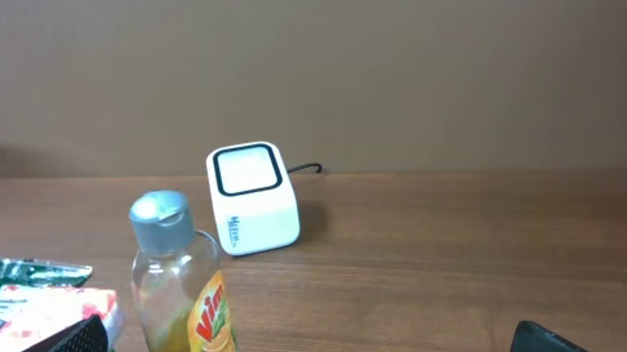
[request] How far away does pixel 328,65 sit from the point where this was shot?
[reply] Maybe 22.8 inches.
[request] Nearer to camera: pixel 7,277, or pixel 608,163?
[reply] Should be pixel 7,277.
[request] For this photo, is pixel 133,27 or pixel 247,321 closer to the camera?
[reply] It looks like pixel 247,321 is nearer.
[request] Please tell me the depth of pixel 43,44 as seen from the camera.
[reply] 24.8 inches or so.
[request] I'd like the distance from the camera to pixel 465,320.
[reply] Pixel 465,320 sits about 13.6 inches away.
